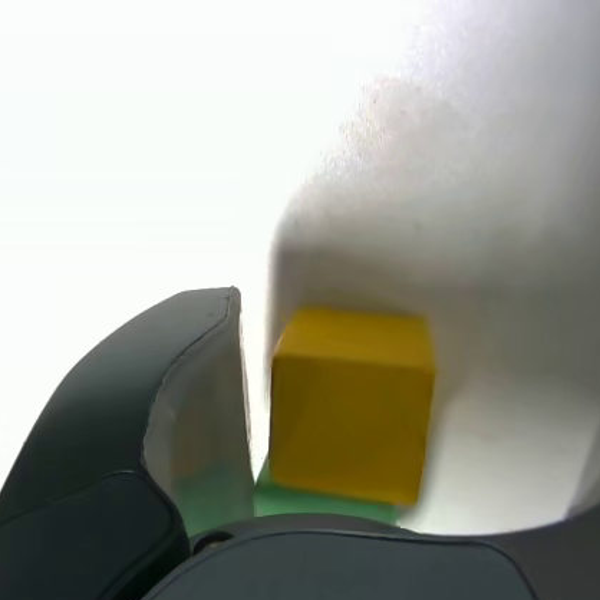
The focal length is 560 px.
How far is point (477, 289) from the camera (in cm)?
16.2
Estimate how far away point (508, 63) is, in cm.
14.0
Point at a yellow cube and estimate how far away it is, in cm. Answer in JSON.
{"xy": [352, 373], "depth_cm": 13.3}
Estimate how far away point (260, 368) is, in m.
0.19
